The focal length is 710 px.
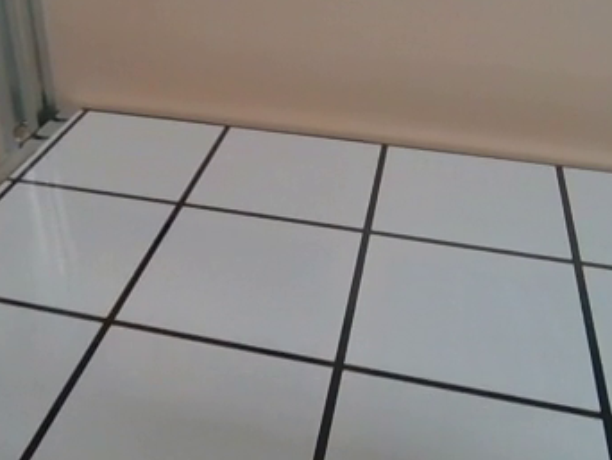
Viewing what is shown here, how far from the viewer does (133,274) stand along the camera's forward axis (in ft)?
1.07

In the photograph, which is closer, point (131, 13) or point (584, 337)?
point (584, 337)

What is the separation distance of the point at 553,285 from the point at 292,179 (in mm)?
149

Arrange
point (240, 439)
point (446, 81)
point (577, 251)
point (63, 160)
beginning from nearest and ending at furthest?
point (240, 439)
point (577, 251)
point (63, 160)
point (446, 81)

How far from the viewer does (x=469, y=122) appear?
478 millimetres

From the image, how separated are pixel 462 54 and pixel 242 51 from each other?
5.48 inches

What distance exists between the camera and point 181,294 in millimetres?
317

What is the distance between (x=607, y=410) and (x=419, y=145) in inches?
9.88

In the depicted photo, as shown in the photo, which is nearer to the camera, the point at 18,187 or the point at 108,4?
the point at 18,187

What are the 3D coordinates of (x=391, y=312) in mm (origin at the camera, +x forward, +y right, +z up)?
(318, 36, -36)

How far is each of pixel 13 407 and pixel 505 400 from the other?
188mm

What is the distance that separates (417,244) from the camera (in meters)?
0.36

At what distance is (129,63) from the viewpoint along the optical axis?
1.636 ft

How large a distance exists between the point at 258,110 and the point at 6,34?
0.599ft

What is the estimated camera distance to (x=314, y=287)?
1.080ft

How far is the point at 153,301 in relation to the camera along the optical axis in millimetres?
312

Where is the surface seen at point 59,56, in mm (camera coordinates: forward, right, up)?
(504, -179, 127)

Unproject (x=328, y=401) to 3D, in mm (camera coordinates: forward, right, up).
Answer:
(270, 8, -66)

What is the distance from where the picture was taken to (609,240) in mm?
376

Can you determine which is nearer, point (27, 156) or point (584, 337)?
point (584, 337)

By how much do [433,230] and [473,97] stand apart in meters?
0.13

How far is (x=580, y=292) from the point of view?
33.9cm

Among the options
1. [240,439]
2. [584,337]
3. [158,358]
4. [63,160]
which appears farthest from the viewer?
[63,160]
